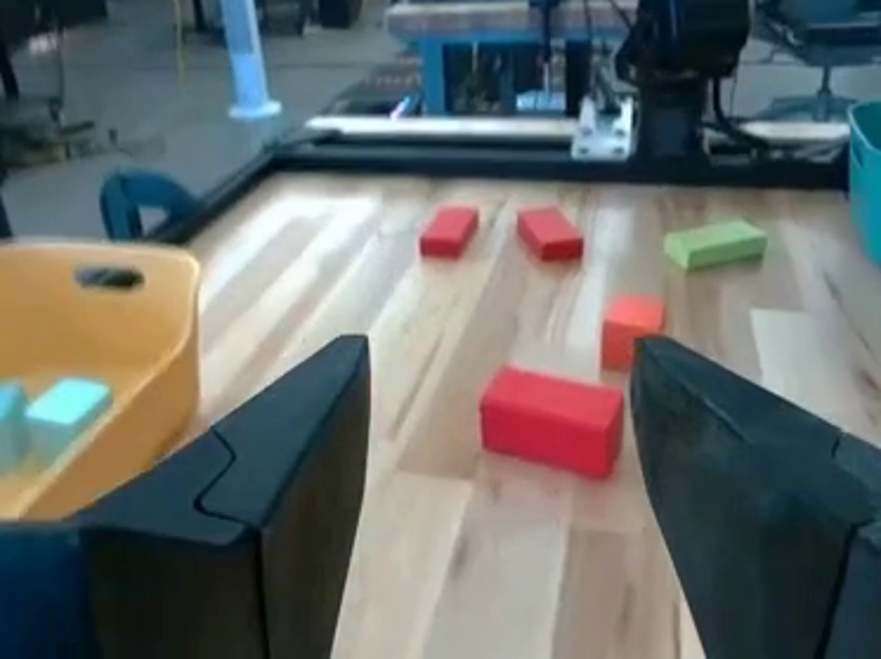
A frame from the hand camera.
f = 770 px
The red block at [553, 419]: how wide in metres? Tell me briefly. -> Around 0.038 m, I'd say.
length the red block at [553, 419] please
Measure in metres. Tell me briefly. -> My estimate is 0.063 m.
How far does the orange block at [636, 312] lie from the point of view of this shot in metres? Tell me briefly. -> Its depth is about 0.409 m.
